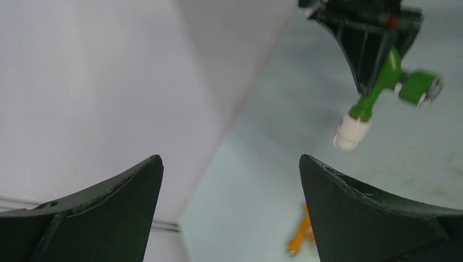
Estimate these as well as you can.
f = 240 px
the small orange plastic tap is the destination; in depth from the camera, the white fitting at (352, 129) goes farther
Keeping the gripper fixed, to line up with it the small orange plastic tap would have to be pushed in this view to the left.
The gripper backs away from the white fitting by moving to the left.
